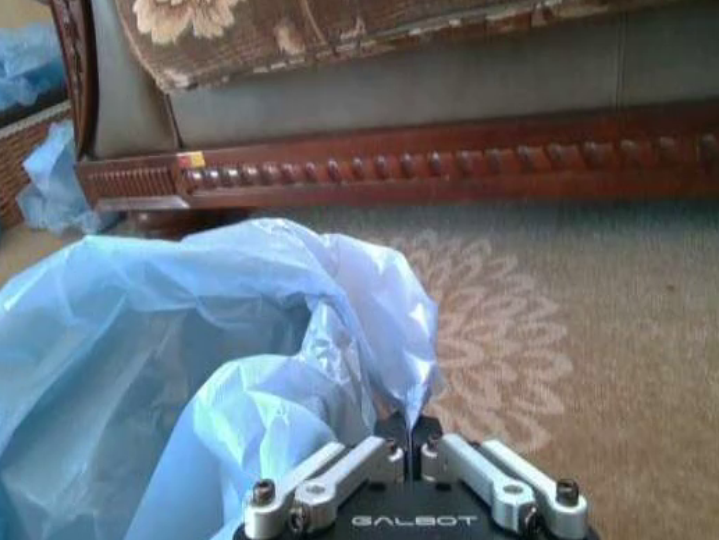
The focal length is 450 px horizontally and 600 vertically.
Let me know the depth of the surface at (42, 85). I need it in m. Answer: 1.257m
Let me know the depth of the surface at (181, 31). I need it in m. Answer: 0.592m
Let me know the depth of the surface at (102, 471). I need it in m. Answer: 0.209m
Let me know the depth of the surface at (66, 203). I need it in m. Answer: 1.046m
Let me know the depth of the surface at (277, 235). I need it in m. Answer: 0.241m
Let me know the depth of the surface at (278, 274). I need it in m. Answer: 0.218m
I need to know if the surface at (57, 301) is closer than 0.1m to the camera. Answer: nope
